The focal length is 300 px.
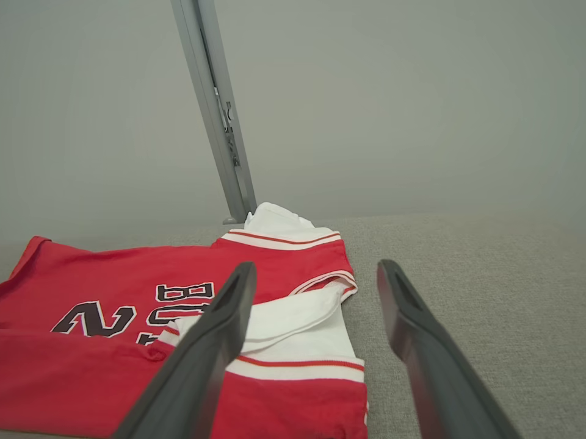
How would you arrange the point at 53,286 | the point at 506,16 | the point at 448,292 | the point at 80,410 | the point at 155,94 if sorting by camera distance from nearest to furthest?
1. the point at 80,410
2. the point at 448,292
3. the point at 53,286
4. the point at 506,16
5. the point at 155,94

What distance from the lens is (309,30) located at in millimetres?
565

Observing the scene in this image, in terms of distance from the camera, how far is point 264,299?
0.271m

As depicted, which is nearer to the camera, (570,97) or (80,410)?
(80,410)

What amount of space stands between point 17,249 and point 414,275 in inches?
23.26

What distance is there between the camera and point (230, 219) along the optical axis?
2.529 ft

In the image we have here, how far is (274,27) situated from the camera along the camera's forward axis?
0.572 m

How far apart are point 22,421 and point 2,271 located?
0.306 m

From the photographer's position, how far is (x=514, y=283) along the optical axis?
26.9 centimetres

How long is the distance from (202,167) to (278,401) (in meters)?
0.622

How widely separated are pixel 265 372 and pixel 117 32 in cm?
69.3

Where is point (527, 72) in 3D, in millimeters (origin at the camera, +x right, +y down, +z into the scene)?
(427, -270, 531)

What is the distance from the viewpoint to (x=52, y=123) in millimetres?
711

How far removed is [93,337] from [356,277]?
24.1cm

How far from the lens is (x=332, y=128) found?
640 mm

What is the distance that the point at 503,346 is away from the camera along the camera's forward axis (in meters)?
0.210

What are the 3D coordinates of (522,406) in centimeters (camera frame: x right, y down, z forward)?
(14.7, 12.0, 17.1)

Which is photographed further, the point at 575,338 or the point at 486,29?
the point at 486,29

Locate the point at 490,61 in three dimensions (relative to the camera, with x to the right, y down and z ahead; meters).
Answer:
(0.356, -0.287, 0.534)

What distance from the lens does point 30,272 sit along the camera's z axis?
364mm

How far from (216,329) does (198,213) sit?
73.7 cm

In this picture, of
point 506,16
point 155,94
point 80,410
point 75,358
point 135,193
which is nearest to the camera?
point 80,410

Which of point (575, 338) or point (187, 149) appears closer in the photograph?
point (575, 338)
